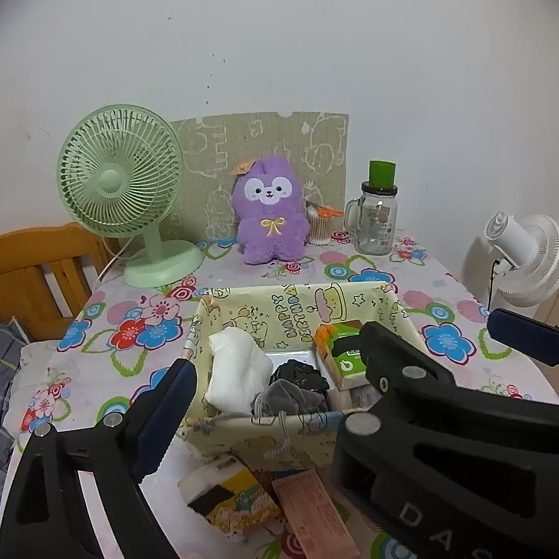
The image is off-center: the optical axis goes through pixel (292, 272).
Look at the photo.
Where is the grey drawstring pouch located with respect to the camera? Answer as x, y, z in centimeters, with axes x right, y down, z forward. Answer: (-0.5, 8.1, 18.6)
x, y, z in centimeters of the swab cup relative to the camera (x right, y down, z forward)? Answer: (4.7, -12.0, 57.3)
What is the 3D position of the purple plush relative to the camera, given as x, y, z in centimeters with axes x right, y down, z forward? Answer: (-5.0, -13.1, 49.9)
